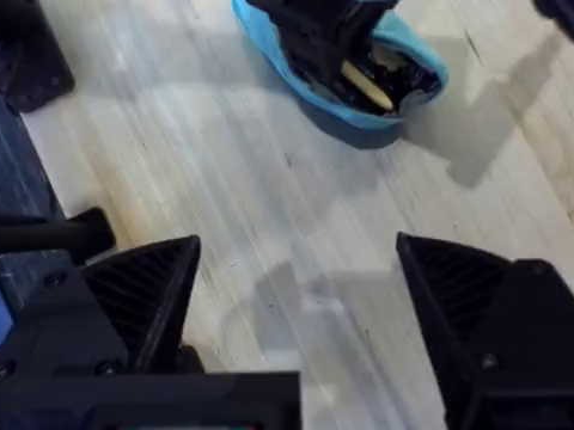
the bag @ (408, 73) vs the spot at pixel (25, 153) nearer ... bag @ (408, 73)
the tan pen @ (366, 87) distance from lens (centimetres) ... 38.1
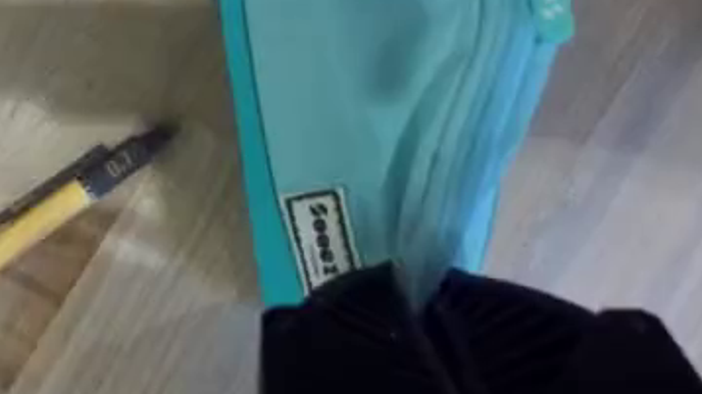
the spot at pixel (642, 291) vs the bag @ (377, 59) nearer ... bag @ (377, 59)
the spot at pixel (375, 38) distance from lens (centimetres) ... 20.4
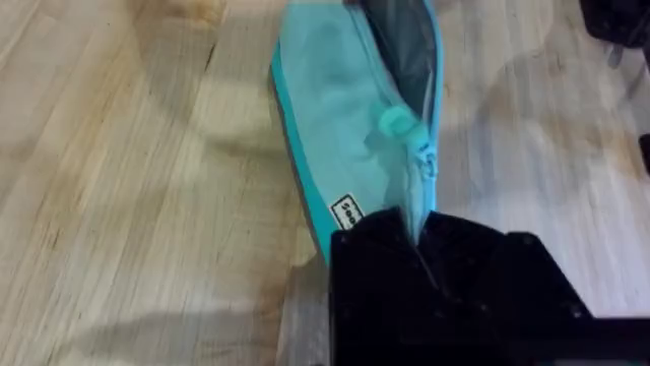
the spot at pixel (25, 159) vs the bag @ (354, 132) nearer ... bag @ (354, 132)
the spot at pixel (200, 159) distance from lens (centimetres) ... 26.8
